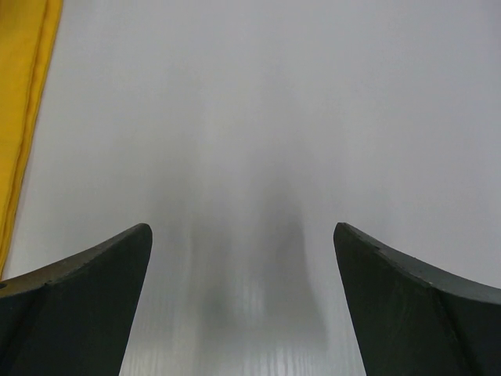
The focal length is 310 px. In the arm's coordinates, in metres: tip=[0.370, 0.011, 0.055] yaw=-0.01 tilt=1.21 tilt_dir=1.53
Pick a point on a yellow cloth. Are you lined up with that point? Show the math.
Yellow cloth: at (28, 21)
Spot straight below the gripper: (236, 245)
Gap right in the picture: about -0.146 m
Gap up in the picture: about 0.148 m
Picture right, in the arm's axes = (cos(yaw), sin(yaw)) = (cos(-0.01), sin(-0.01)) = (1.000, -0.010)
Picture up, in the arm's axes = (-sin(yaw), cos(yaw)) = (0.010, 1.000)
Move = gap right * picture right + gap up * picture up = -0.146 * (1.000, -0.010) + 0.148 * (0.010, 1.000) = (-0.145, 0.149) m
Goal = tip + move = (0.370, 0.011) + (-0.145, 0.149) = (0.225, 0.160) m
Distance to move = sqrt((-0.145)^2 + 0.149^2) = 0.208 m
Lined up (within 0.02 m)? 0.208 >= 0.02, so no
